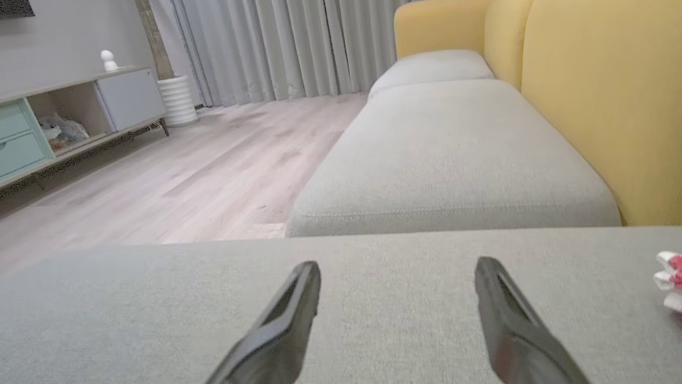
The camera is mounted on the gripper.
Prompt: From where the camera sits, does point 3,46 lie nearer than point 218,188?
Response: No.

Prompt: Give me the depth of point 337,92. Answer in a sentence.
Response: In this image, the depth of point 337,92 is roughly 3.83 meters.

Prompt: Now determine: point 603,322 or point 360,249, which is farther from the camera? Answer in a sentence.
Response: Comparing how far point 603,322 and point 360,249 are from the camera, the farther is point 360,249.

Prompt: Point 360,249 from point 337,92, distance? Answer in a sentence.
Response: The straight-line distance between point 360,249 and point 337,92 is 3.53 meters.

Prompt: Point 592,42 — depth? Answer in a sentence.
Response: Point 592,42 sits 0.74 meters from the camera.

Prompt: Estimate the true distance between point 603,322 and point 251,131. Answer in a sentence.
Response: The distance from point 603,322 to point 251,131 is 2.79 meters.

